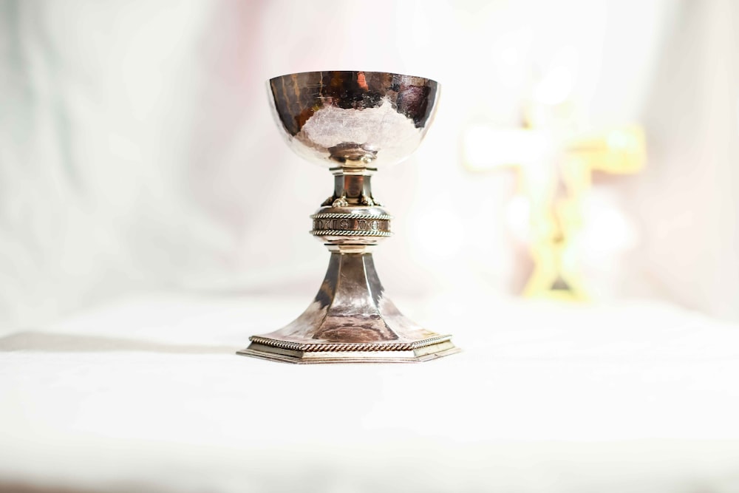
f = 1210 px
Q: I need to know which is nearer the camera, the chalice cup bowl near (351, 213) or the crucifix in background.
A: the chalice cup bowl
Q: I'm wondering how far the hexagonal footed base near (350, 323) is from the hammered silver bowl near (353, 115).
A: about 0.4 ft
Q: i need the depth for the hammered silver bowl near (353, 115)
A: about 2.5 ft
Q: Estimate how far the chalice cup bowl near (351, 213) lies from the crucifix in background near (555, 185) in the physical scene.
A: about 2.0 ft
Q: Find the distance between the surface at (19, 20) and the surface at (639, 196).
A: about 2.3 ft
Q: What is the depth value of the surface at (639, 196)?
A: about 4.4 ft
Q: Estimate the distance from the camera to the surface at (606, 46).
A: about 4.4 ft
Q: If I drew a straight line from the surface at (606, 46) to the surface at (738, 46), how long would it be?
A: about 0.5 ft
